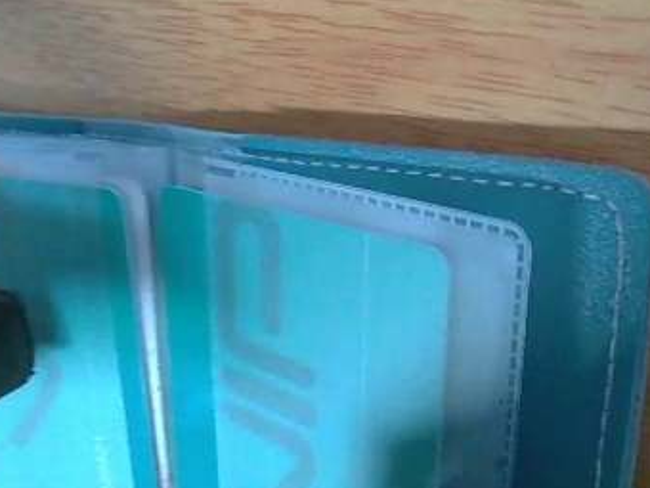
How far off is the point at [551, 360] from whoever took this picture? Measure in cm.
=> 8.5
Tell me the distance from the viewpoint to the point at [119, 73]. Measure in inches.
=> 5.2
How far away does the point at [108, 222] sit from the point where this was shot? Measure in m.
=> 0.124
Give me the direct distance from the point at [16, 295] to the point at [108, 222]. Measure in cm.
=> 2.8
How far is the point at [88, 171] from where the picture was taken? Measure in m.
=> 0.124
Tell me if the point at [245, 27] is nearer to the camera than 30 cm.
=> Yes
